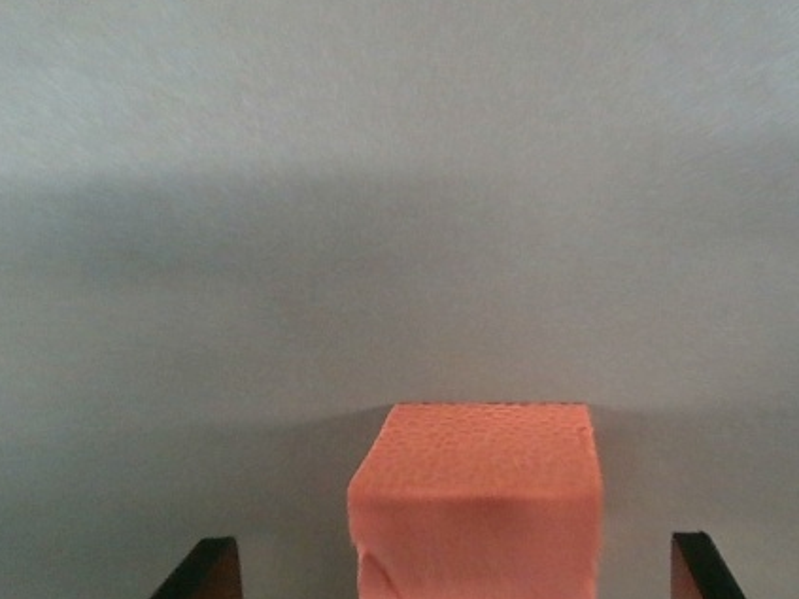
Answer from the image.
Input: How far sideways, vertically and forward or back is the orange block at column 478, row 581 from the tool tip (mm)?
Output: 5 mm to the right, then 9 mm down, then 1 mm forward
